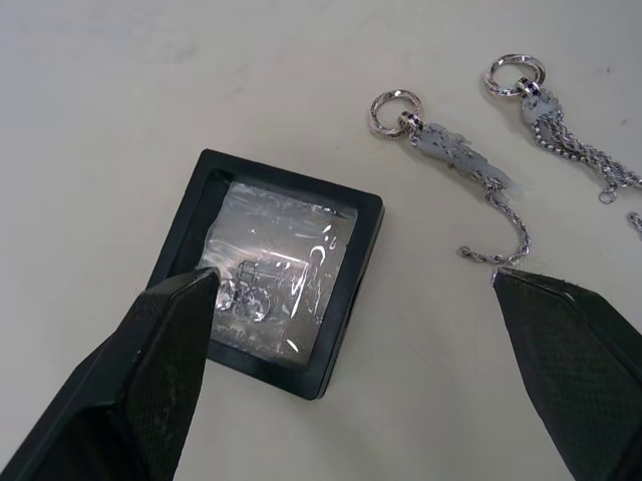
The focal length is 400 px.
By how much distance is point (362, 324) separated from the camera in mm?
142

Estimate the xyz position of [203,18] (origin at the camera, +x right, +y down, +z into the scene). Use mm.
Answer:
(-56, -105, 186)

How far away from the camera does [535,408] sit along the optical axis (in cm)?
8.2

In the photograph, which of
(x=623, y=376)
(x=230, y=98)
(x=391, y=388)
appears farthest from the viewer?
(x=230, y=98)

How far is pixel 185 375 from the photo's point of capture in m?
0.076

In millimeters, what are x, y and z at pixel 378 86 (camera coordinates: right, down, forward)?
(23, -62, 160)

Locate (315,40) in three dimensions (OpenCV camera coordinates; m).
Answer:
(-0.002, -0.086, 0.170)

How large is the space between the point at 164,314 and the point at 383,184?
103mm

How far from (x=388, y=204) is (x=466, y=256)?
0.111 ft

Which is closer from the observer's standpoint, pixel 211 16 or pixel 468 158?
pixel 468 158

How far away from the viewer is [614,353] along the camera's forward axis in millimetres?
61

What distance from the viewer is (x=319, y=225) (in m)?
0.140

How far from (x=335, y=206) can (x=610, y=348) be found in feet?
0.292

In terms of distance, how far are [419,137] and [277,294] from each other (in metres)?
0.077

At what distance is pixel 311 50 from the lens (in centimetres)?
17.0

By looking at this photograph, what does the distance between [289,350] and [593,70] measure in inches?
5.98

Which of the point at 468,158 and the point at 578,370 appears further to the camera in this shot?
the point at 468,158

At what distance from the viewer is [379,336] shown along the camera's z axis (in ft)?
0.457

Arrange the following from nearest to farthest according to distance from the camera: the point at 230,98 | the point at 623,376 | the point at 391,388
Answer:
the point at 623,376 < the point at 391,388 < the point at 230,98

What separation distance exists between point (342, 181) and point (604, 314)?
0.335ft

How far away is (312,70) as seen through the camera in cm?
16.8

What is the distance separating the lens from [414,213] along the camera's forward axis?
0.482 ft
